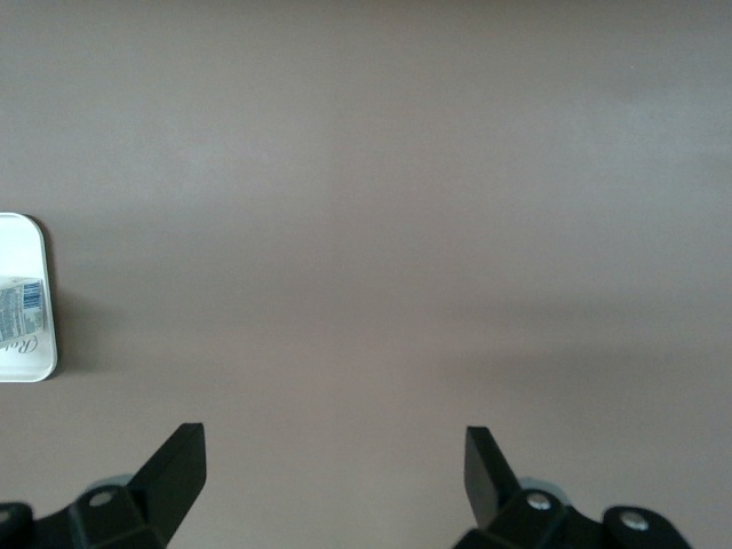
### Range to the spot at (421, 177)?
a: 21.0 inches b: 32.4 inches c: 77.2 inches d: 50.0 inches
a

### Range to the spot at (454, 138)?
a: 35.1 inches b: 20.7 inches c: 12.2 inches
b

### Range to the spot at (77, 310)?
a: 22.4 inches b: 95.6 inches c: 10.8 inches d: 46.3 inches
a

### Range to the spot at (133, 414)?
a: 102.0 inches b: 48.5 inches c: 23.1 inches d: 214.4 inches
c

